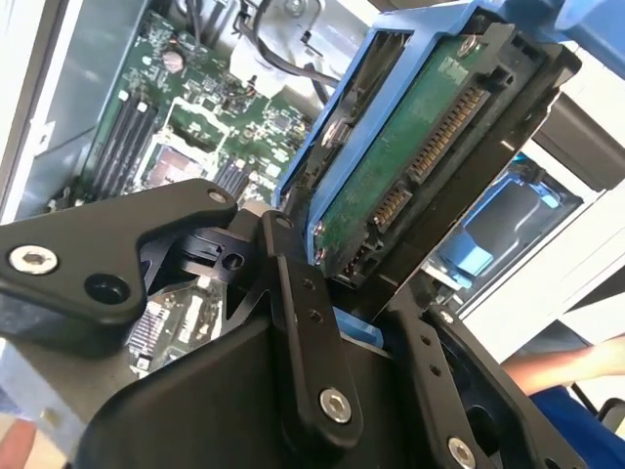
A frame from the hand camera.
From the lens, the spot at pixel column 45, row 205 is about 0.417 meters away.
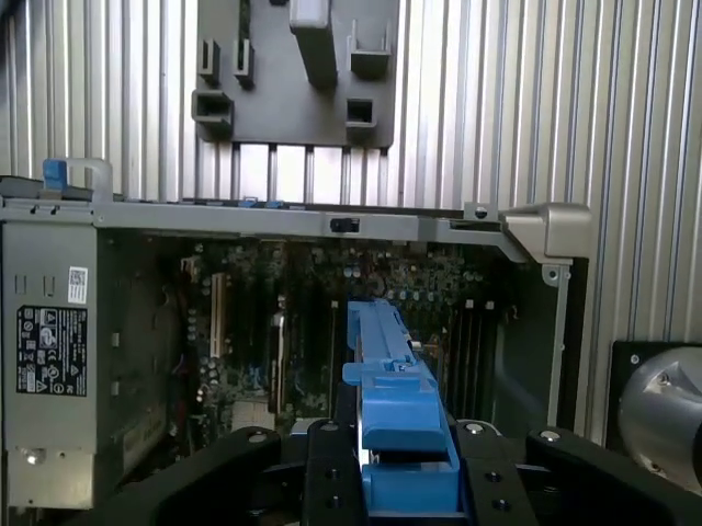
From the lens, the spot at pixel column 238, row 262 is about 0.446 meters away.
